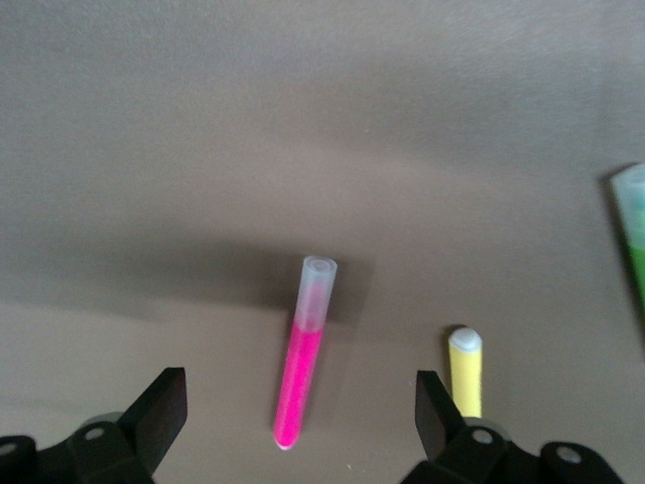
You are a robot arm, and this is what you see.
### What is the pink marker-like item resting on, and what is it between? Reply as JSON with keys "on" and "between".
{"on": "plain grey surface", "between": "the two black gripper fingers"}

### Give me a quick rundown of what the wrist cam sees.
The camera looks down on a plain greyish surface with a few brightly coloured, marker-like sticks on it. Two black gripper fingers come in from the bottom corners. Soft shadows fall across the surface.

### The yellow marker at pixel (467, 372) — depth?
0.209 m

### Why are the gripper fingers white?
They aren't, they're black.

### Tell me the distance from the viewpoint to the spot at (621, 284).
0.193 m

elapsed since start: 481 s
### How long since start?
481 s

